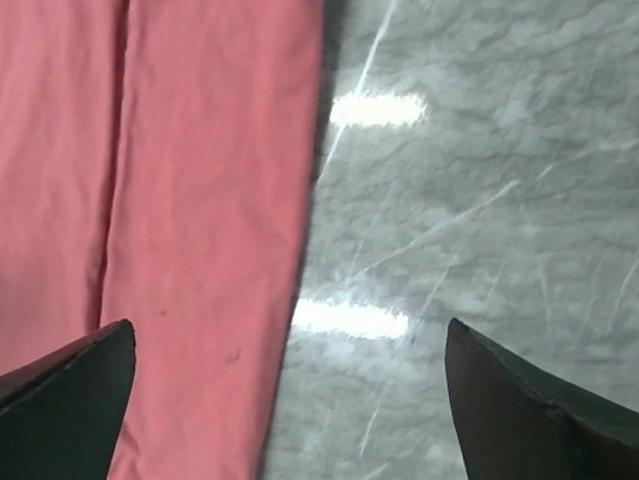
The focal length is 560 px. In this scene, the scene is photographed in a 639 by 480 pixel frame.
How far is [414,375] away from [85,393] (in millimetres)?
185

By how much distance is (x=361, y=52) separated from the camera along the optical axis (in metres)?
0.262

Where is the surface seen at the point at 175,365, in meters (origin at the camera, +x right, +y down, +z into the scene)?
(-0.086, 0.074, 0.323)

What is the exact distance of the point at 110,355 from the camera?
5.08 inches

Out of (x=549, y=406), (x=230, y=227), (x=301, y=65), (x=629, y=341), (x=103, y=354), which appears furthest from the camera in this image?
(x=230, y=227)

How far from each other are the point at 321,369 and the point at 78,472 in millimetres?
186

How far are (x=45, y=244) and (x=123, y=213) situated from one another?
0.225ft

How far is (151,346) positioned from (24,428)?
24.5cm

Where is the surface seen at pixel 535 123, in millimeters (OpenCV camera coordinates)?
(91, -49, 237)

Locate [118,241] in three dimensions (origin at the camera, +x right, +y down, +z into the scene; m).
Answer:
(-0.120, 0.001, 0.327)

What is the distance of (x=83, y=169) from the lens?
33.1 cm

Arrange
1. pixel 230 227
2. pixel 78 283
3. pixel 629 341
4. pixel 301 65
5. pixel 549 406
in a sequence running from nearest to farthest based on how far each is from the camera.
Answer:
pixel 549 406 < pixel 629 341 < pixel 301 65 < pixel 230 227 < pixel 78 283

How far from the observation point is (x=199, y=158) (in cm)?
30.0

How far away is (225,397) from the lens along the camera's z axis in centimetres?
31.2

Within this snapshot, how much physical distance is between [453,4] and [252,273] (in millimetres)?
161

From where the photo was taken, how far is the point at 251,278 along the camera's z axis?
0.974ft

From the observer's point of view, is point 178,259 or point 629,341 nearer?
point 629,341

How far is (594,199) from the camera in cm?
23.2

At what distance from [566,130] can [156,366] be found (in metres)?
0.253

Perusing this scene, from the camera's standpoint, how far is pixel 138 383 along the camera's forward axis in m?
0.335

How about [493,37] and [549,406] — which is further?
[493,37]

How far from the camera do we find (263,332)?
297 millimetres
